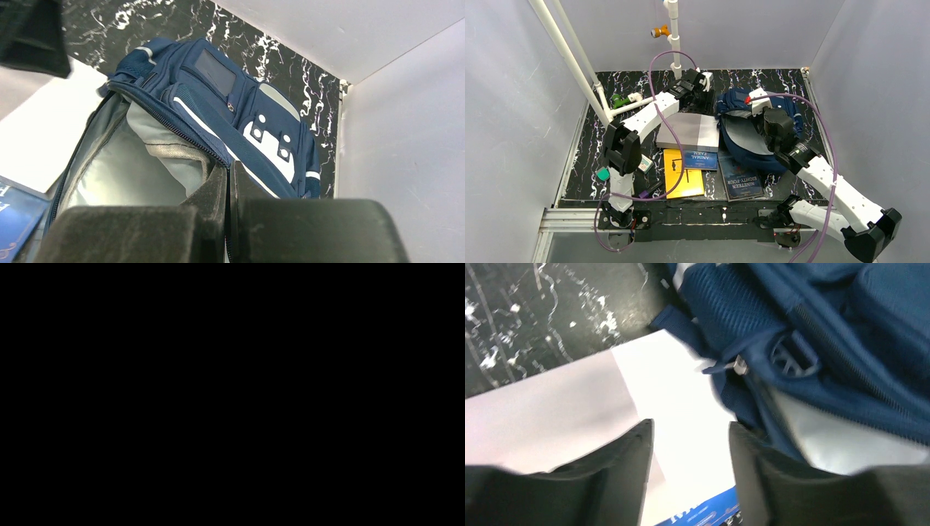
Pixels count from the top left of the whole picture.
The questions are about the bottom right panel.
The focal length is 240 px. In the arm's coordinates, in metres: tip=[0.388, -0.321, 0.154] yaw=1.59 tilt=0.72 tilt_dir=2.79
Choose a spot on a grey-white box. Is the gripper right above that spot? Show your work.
Grey-white box: pixel (574, 411)
Spot straight below the gripper: (665, 399)
Gap right in the image ≈ -0.078 m
Gap up in the image ≈ -0.007 m
Image right, in the arm's axes = (cos(yaw), sin(yaw)) = (cos(1.59), sin(1.59)) = (-0.019, 1.000)
Image up, in the arm's axes = (-sin(yaw), cos(yaw)) = (-1.000, -0.019)
Move = gap right × image right + gap up × image up = -0.078 × (-0.019, 1.000) + (-0.007) × (-1.000, -0.019) = (0.008, -0.078) m
New position = tip + move = (0.388, -0.321) + (0.008, -0.078) = (0.396, -0.399) m
Distance to move = √(0.008² + (-0.078)²) = 0.078 m
Lined up (within 0.02 m)? 0.078 ≥ 0.02, so no
